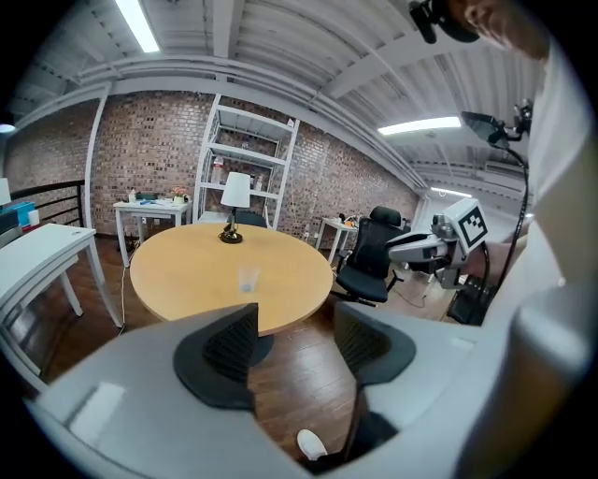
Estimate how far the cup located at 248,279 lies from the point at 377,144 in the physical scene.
About 354 cm
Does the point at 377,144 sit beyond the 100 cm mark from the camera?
Yes
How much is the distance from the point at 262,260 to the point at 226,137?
About 210 cm
